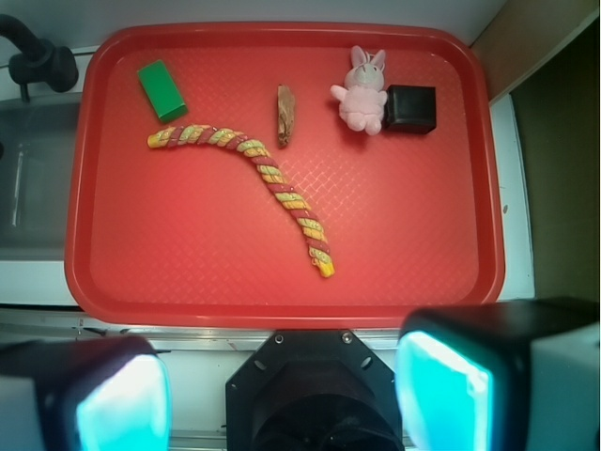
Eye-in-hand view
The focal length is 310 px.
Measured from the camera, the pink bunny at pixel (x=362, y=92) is 11.1 inches away.
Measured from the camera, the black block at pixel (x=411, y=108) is 11.2 inches away.
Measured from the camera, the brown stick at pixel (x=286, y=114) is 11.2 inches away.
